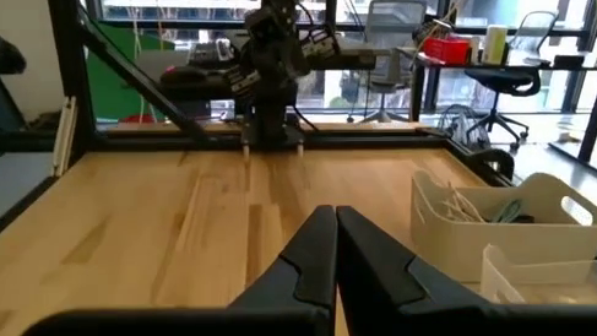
(1) Does the camera see the spot at 12,258 from a shorter distance than the spot at 413,79? Return a boolean.
Solution: True
(2) Quick sanity check: the spot at 237,198 more than 1 metre out from the camera? Return a boolean.
Solution: False
(3) Report the depth value at the spot at 570,150. Report lengths in m.
Solution: 3.20
(4) Which is closer to where the photo was taken from, the spot at 76,39 or the spot at 559,88?
Solution: spot at 76,39
(5) Range to the spot at 519,21, in m?
Solution: 3.58
(6) Compute the norm of the vector from the spot at 413,79 to the spot at 76,39. Report lengths in m.
Solution: 2.37
(7) how far between the spot at 519,21 and the spot at 237,198
Report lengths in m.
Solution: 3.92
